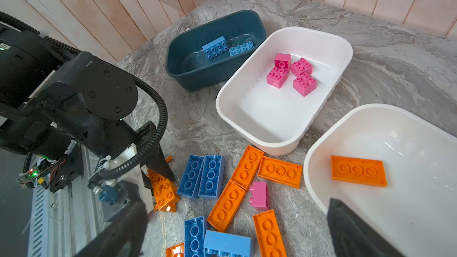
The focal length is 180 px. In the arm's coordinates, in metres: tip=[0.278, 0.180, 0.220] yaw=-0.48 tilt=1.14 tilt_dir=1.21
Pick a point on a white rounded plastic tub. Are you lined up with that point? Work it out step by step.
White rounded plastic tub: pixel (271, 114)
Going straight down, the gripper lands at: (272, 239)
Gap right in the picture ≈ 0.021 m
Gap up in the picture ≈ 0.189 m
Picture right, in the arm's axes = (cos(yaw), sin(yaw)) = (cos(-0.48), sin(-0.48)) = (0.887, -0.462)
Picture up, in the arm's axes = (-sin(yaw), cos(yaw)) = (0.462, 0.887)
Move = gap right * picture right + gap up * picture up = 0.021 * (0.887, -0.462) + 0.189 * (0.462, 0.887) = (0.106, 0.158) m
Target = tip + move = (0.278, 0.180) + (0.106, 0.158) = (0.384, 0.338) m
Length of the move = sqrt(0.106^2 + 0.158^2) = 0.190 m
Lined up (within 0.02 m)? 0.190 >= 0.02, so no
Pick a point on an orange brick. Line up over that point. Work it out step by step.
Orange brick: pixel (282, 172)
Going straight down, the gripper lands at: (272, 239)
Gap right in the picture ≈ 0.026 m
Gap up in the picture ≈ 0.081 m
Picture right, in the arm's axes = (cos(yaw), sin(yaw)) = (cos(-0.48), sin(-0.48)) = (0.887, -0.462)
Picture up, in the arm's axes = (-sin(yaw), cos(yaw)) = (0.462, 0.887)
Move = gap right * picture right + gap up * picture up = 0.026 * (0.887, -0.462) + 0.081 * (0.462, 0.887) = (0.060, 0.060) m
Target = tip + move = (0.278, 0.180) + (0.060, 0.060) = (0.338, 0.240) m
Length of the move = sqrt(0.060^2 + 0.060^2) = 0.085 m
Lined up to begin with (within 0.02 m)? 0.085 >= 0.02, so no
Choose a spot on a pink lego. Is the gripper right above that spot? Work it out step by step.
Pink lego: pixel (258, 201)
Going straight down, the gripper lands at: (272, 239)
Gap right in the picture ≈ -0.013 m
Gap up in the picture ≈ 0.040 m
Picture right, in the arm's axes = (cos(yaw), sin(yaw)) = (cos(-0.48), sin(-0.48)) = (0.887, -0.462)
Picture up, in the arm's axes = (-sin(yaw), cos(yaw)) = (0.462, 0.887)
Move = gap right * picture right + gap up * picture up = -0.013 * (0.887, -0.462) + 0.040 * (0.462, 0.887) = (0.007, 0.041) m
Target = tip + move = (0.278, 0.180) + (0.007, 0.041) = (0.285, 0.221) m
Length of the move = sqrt(0.007^2 + 0.041^2) = 0.042 m
Lined up (within 0.02 m)? 0.042 >= 0.02, so no
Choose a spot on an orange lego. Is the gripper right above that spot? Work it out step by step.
Orange lego: pixel (351, 170)
Going straight down, the gripper lands at: (272, 239)
Gap right in the picture ≈ 0.122 m
Gap up in the picture ≈ 0.071 m
Picture right, in the arm's axes = (cos(yaw), sin(yaw)) = (cos(-0.48), sin(-0.48)) = (0.887, -0.462)
Picture up, in the arm's axes = (-sin(yaw), cos(yaw)) = (0.462, 0.887)
Move = gap right * picture right + gap up * picture up = 0.122 * (0.887, -0.462) + 0.071 * (0.462, 0.887) = (0.141, 0.007) m
Target = tip + move = (0.278, 0.180) + (0.141, 0.007) = (0.419, 0.187) m
Length of the move = sqrt(0.141^2 + 0.007^2) = 0.141 m
Lined up (within 0.02 m)? 0.141 >= 0.02, so no
